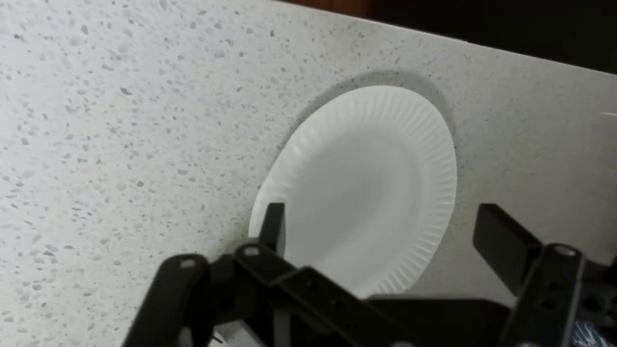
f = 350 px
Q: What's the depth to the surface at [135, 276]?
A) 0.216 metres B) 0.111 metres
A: A
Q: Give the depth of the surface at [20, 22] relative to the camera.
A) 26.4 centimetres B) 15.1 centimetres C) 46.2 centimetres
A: B
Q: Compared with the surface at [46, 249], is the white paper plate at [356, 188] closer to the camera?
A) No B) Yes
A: A
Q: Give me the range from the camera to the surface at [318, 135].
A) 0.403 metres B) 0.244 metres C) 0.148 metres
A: B
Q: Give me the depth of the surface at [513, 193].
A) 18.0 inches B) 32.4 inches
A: A
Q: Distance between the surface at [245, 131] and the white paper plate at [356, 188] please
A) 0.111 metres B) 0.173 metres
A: A
